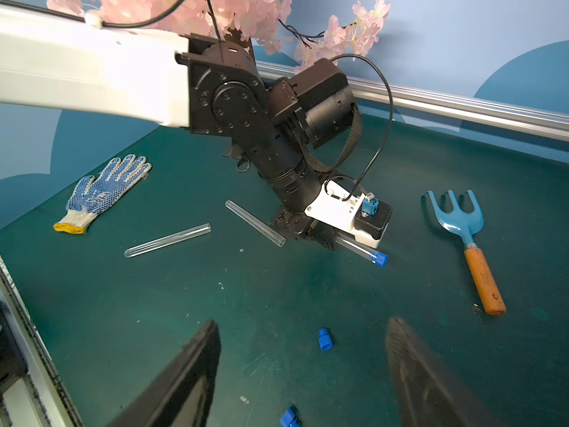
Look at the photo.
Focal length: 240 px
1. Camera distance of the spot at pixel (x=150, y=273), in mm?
Approx. 425 mm
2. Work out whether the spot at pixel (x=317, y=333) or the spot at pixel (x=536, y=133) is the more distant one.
The spot at pixel (x=536, y=133)
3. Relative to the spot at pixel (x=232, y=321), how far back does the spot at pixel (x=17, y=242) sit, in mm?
Approx. 166 mm
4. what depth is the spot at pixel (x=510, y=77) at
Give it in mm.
Approx. 387 mm
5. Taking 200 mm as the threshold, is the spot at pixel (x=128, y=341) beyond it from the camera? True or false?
True
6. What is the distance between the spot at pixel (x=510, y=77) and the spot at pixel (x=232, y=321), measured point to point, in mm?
Approx. 598 mm
